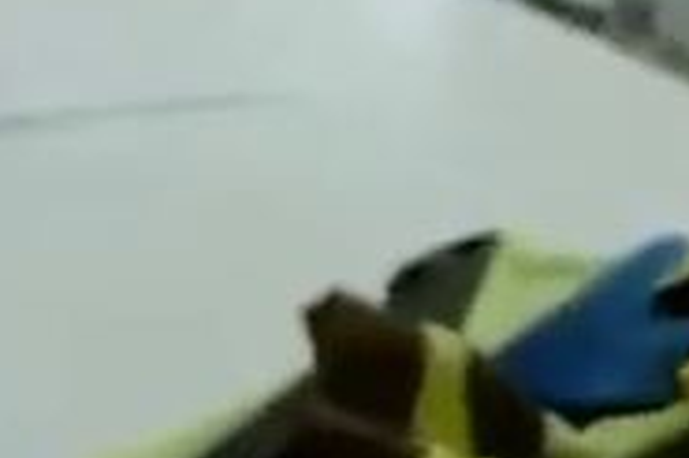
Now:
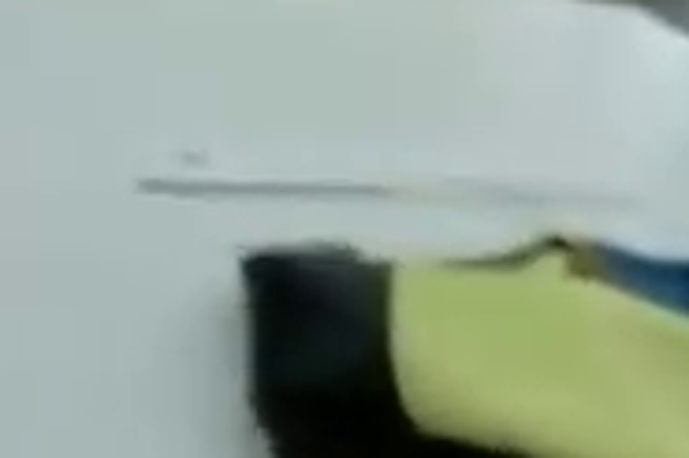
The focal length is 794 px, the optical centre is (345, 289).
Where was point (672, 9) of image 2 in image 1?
out of view
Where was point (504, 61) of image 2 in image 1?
out of view
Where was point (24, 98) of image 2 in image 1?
out of view
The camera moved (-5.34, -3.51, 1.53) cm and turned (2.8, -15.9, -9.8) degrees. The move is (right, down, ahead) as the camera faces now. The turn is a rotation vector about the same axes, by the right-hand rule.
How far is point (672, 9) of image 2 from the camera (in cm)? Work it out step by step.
Same point in image 1: out of view, so can't triangulate
Depth ≈ 241.2 cm
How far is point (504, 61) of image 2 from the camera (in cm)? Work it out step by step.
Same point in image 1: out of view, so can't triangulate
Depth ≈ 64.4 cm
